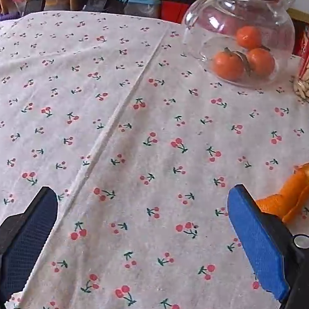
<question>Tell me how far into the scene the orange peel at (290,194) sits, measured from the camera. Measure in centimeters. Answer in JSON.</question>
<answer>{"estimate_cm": 20.1}</answer>
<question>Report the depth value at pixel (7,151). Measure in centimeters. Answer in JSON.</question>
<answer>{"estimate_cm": 24.9}</answer>
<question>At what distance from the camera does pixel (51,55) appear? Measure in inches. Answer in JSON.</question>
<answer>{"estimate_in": 13.0}</answer>
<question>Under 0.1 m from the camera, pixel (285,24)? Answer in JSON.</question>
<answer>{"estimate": false}</answer>
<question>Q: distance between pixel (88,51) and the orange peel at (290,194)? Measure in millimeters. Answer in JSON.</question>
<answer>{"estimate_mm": 305}</answer>
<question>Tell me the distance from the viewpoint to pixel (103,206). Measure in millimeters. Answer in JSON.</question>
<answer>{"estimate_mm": 222}</answer>
